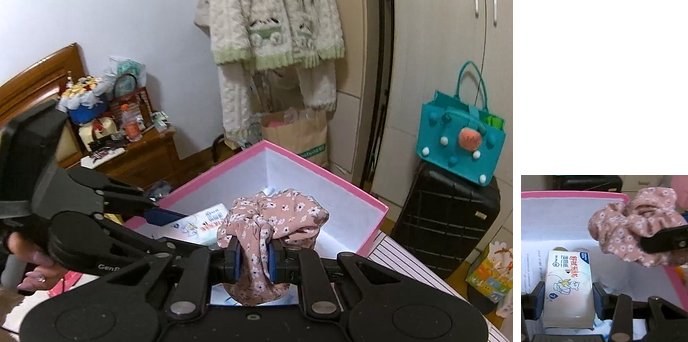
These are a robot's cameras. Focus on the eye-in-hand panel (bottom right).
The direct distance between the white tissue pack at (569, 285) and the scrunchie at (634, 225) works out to 7.3 cm.
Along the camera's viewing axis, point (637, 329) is 25.5 cm out.
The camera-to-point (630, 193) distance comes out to 125.3 cm.
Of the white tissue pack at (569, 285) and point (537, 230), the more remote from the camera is point (537, 230).
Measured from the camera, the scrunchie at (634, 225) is 13.9 cm away.
